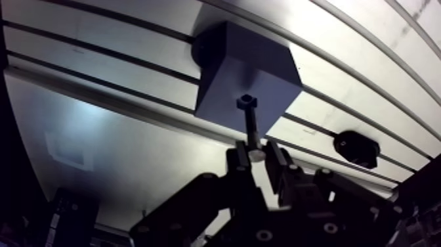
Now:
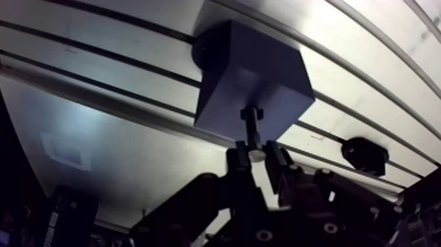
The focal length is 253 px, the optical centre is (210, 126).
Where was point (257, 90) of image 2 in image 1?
[251, 80]
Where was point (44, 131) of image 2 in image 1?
[49, 130]
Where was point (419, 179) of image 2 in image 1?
[412, 173]
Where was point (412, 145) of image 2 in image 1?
[402, 138]
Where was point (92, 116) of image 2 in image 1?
[96, 114]
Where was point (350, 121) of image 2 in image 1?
[340, 114]
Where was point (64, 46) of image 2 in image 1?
[72, 47]
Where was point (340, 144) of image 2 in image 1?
[332, 137]
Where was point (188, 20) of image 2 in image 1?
[188, 21]
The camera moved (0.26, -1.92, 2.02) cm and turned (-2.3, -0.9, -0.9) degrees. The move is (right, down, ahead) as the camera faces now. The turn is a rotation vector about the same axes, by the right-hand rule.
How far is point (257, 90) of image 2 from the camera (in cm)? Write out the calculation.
Same point in image 1: (251, 80)
Lens distortion: small
With the camera's turn undone = (251, 80) rotated by (2.3, 0.9, 0.9) degrees = (256, 70)
Disparity in y = 70 - 90 = -20 px
Pixels from centre = 70 - 126 = -56 px
Depth = (focal length · move down - pixels from centre · move ahead) / disparity = (253 · (-1.92) - (-56) · 2.02) / (-20) = (-485.76 - (-113.12)) / (-20) = -372.64 / (-20) = 18.6 cm
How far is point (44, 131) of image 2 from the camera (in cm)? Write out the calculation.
Same point in image 1: (49, 130)
Lens distortion: too large to triangulate
Estimated depth ≈ 34.9 cm
